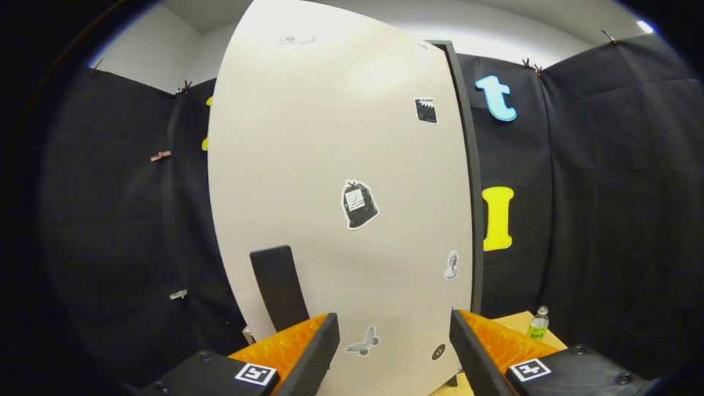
Query: Is the surface at [551, 286] set back farther from the camera than the surface at [257, 364]?
(A) No
(B) Yes
Result: (B) Yes
Query: The surface at [272, 363] or the surface at [506, 255]: which one is farther away from the camera?
(A) the surface at [272, 363]
(B) the surface at [506, 255]
Result: (B) the surface at [506, 255]
Query: Estimate how far from the lens the surface at [579, 264] is.
(A) 0.398 metres
(B) 0.656 metres
Result: (B) 0.656 metres
Query: Let me know the depth of the surface at [186, 218].
(A) 0.904 metres
(B) 1.971 metres
(C) 0.415 metres
Result: (A) 0.904 metres
Query: Calculate the distance from the surface at [200, 258] to the surface at [272, 363].
(A) 0.237 metres
(B) 0.500 metres
(C) 2.215 metres
(D) 1.052 metres
Result: (D) 1.052 metres
Query: Checking: how far is the surface at [200, 258] from my camera right now?
(A) 1.810 metres
(B) 0.888 metres
Result: (B) 0.888 metres
Query: How far would I have to move to get from the surface at [257, 364] to the surface at [579, 264] in a straight line?
(A) 1.192 metres
(B) 0.259 metres
(C) 0.556 metres
(D) 0.121 metres
Result: (A) 1.192 metres
